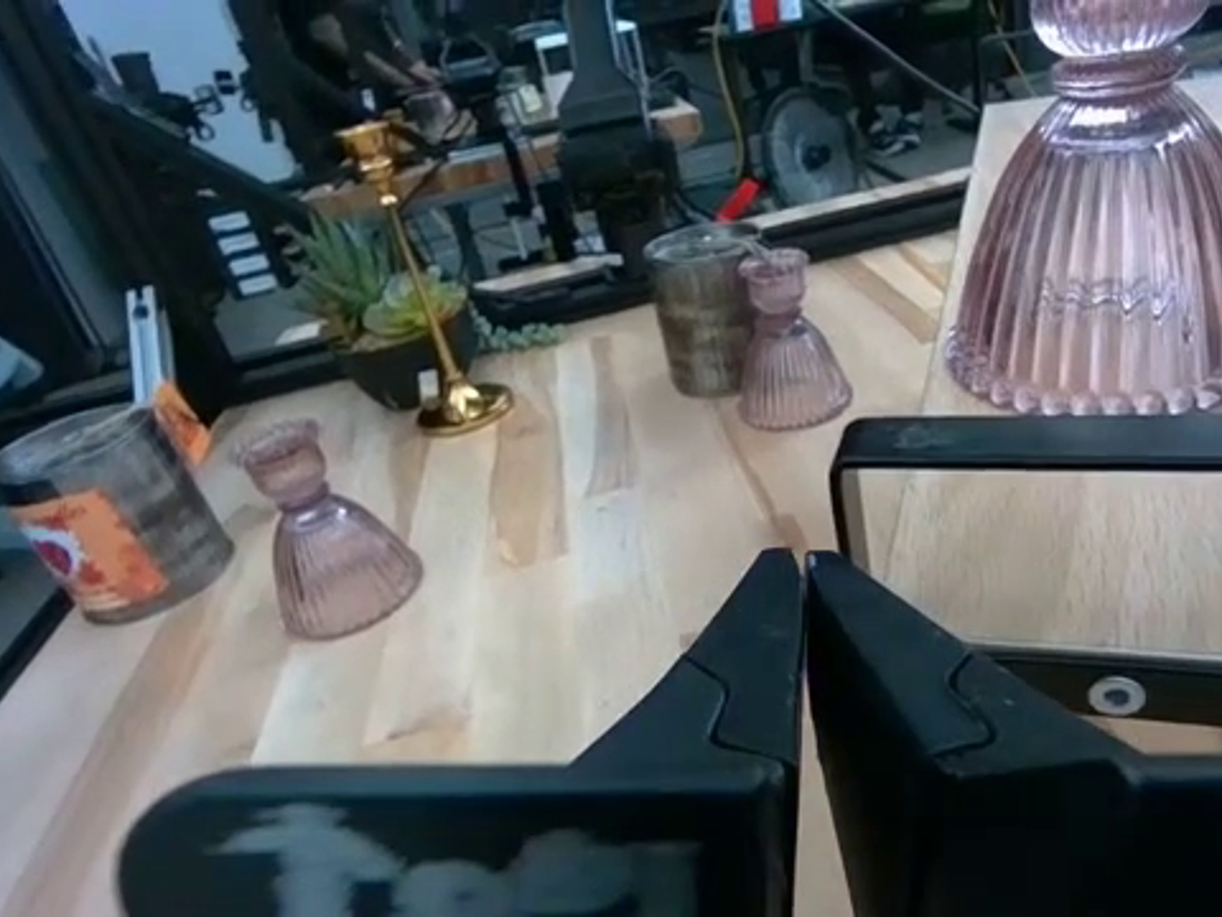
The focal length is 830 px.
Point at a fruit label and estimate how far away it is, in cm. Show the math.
Position in the image: (87, 546)
Opposite edges: (52, 499), (132, 605)
Size in the image = sqrt((132 - 52)**2 + (605 - 499)**2) = 133 px
True size ~ 6.5 cm
Distance from the camera = focal length * true size / size in the image = 830 * 6.5 / 133 = 40.6 cm
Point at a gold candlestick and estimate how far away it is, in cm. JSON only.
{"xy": [467, 406], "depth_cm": 56.4}
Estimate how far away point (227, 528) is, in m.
0.502
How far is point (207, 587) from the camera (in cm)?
44.4
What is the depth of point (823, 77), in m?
3.530
